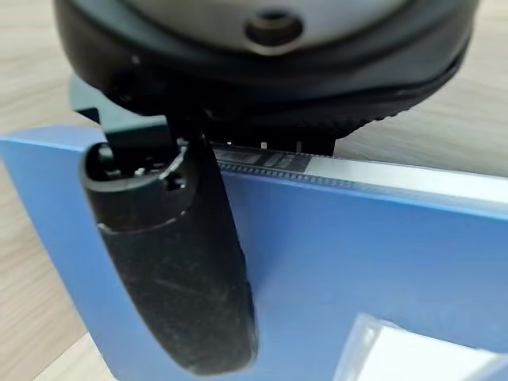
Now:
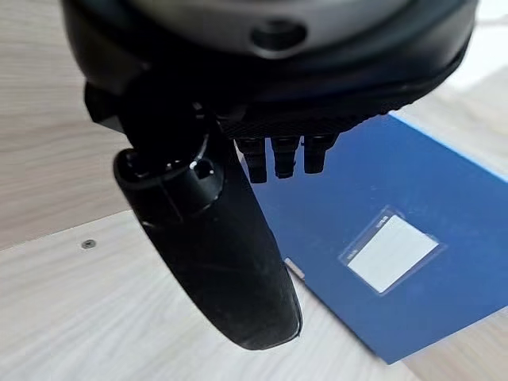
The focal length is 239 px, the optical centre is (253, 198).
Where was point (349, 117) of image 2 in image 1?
on the gripper
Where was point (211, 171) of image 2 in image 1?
on the gripper
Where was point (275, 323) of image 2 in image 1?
on the gripper
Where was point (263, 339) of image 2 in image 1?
on the gripper
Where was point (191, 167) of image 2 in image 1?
moved
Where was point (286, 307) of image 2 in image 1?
on the gripper
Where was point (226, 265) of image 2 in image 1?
on the gripper
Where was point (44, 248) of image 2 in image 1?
out of view
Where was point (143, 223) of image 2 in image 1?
on the gripper
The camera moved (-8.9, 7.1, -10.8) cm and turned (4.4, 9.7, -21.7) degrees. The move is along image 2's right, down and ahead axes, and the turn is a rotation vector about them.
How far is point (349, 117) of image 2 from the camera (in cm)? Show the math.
Match in image 1: it moves with the camera, so can't triangulate
Depth by eye ≈ 6.4 cm
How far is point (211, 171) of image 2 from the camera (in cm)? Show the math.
Match in image 1: it moves with the camera, so can't triangulate
Depth by eye ≈ 5.8 cm
